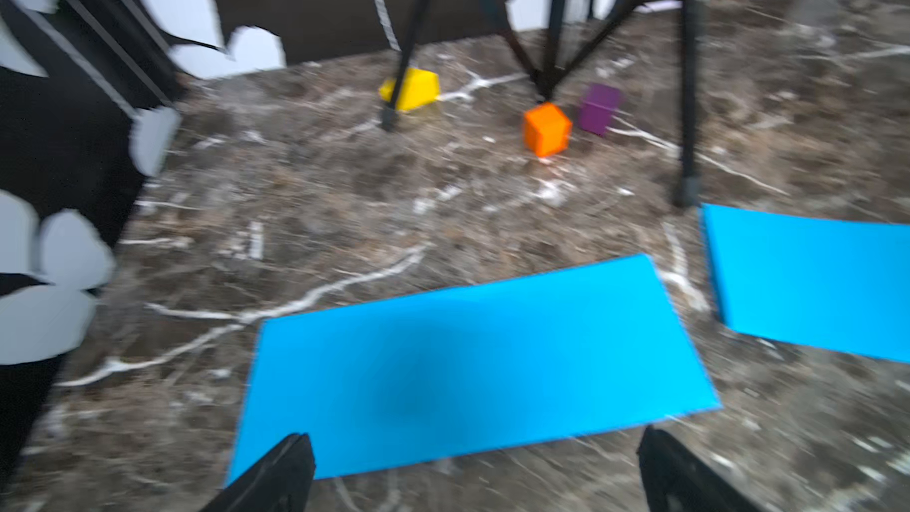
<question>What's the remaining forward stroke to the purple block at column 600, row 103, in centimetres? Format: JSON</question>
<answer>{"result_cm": 27.2}</answer>
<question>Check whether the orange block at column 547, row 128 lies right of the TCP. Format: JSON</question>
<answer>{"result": true}</answer>
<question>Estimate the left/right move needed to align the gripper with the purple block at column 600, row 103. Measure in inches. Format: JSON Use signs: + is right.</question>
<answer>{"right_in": 4.7}</answer>
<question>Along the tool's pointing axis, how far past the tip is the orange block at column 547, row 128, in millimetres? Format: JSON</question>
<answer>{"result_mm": 253}</answer>
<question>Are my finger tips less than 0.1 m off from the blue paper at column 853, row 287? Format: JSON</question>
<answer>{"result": false}</answer>
